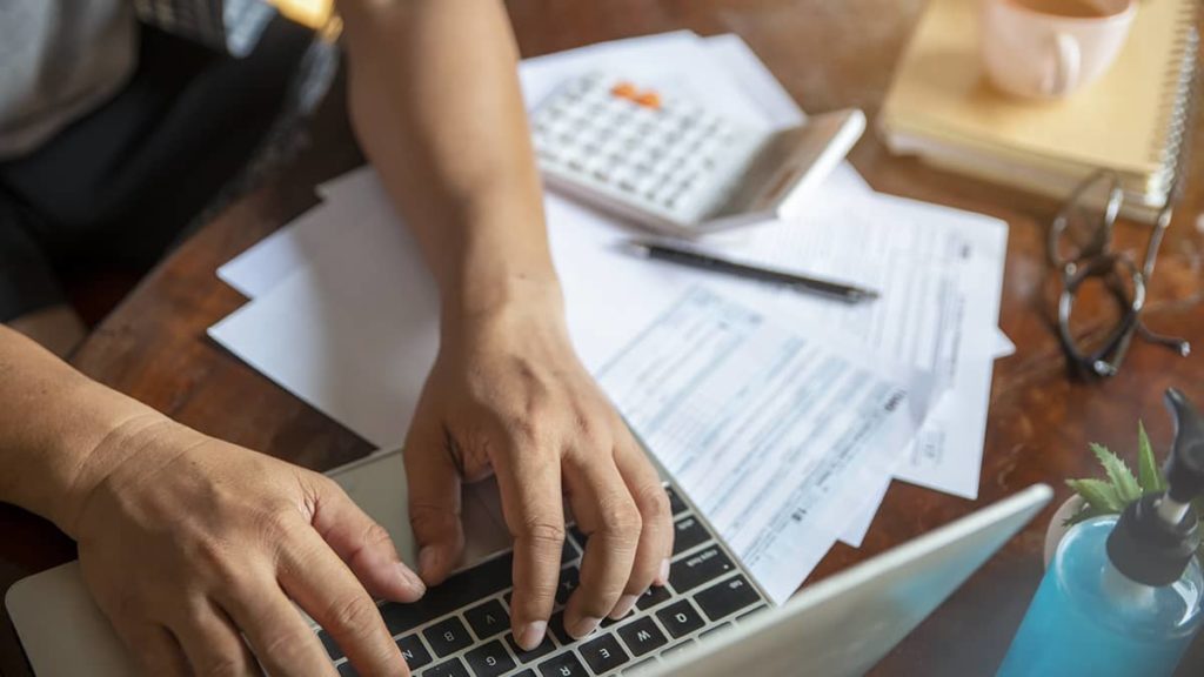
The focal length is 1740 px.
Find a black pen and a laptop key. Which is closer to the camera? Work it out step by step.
Black pen: pixel (754, 273), depth ≈ 94.5 cm
Laptop key: pixel (450, 595), depth ≈ 77.8 cm
Compare the depths: 77.8 < 94.5
Closer to the camera: laptop key
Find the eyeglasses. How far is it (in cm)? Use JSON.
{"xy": [1104, 268], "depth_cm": 96.6}
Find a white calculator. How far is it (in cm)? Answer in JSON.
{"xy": [681, 156], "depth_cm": 99.7}
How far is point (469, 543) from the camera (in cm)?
80.1
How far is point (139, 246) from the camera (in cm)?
107.7
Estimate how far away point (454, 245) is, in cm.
90.2
